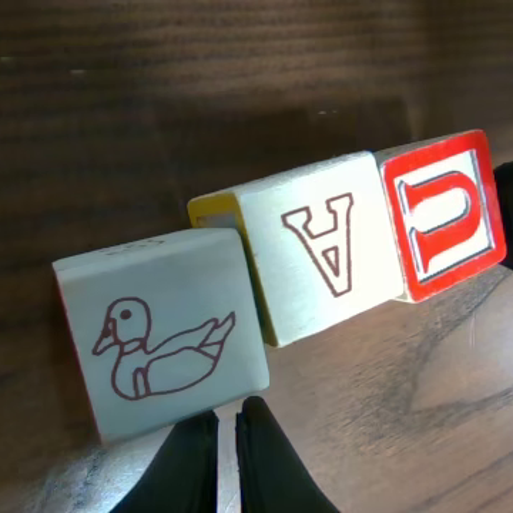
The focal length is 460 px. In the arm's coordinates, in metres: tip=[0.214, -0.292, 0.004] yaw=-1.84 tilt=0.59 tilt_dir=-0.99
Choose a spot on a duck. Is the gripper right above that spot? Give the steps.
Duck: at (158, 368)
Going straight down, the gripper lands at: (198, 398)
Gap right in the picture ~ -0.018 m
Gap up in the picture ~ 0.016 m
Picture right, in the arm's axes = (cos(yaw), sin(yaw)) = (cos(-1.84), sin(-1.84)) = (-0.266, -0.964)
Picture up, in the arm's axes = (-sin(yaw), cos(yaw)) = (0.964, -0.266)
Move = gap right * picture right + gap up * picture up = -0.018 * (-0.266, -0.964) + 0.016 * (0.964, -0.266) = (0.020, 0.013) m
Goal = tip + move = (0.214, -0.292) + (0.020, 0.013) = (0.234, -0.279) m
Distance to move = sqrt(0.020**2 + 0.013**2) = 0.024 m
Lined up (within 0.02 m)? 0.024 >= 0.02, so no
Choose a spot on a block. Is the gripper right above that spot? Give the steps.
Block: at (156, 291)
Going straight down, the gripper lands at: (198, 398)
Gap right in the picture ~ -0.018 m
Gap up in the picture ~ 0.028 m
Picture right, in the arm's axes = (cos(yaw), sin(yaw)) = (cos(-1.84), sin(-1.84)) = (-0.266, -0.964)
Picture up, in the arm's axes = (-sin(yaw), cos(yaw)) = (0.964, -0.266)
Move = gap right * picture right + gap up * picture up = -0.018 * (-0.266, -0.964) + 0.028 * (0.964, -0.266) = (0.032, 0.010) m
Goal = tip + move = (0.214, -0.292) + (0.032, 0.010) = (0.246, -0.282) m
Distance to move = sqrt(0.032**2 + 0.010**2) = 0.034 m
Lined up (within 0.02 m)? 0.034 >= 0.02, so no
